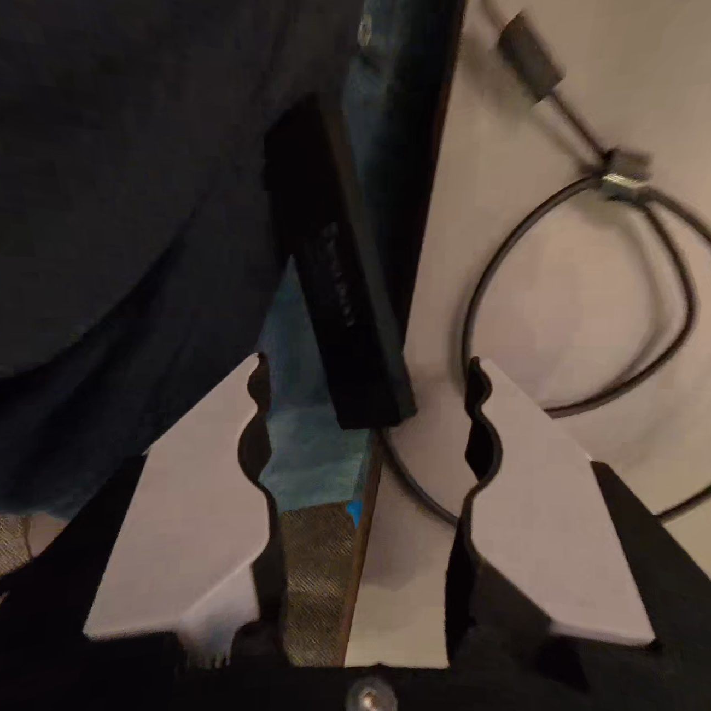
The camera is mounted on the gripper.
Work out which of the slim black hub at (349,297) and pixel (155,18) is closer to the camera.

pixel (155,18)

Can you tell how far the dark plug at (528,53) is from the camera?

14.6 centimetres

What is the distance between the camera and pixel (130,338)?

15.5 centimetres

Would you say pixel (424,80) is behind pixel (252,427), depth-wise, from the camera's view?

yes

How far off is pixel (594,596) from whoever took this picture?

6.1 centimetres

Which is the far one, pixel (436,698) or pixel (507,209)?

pixel (507,209)

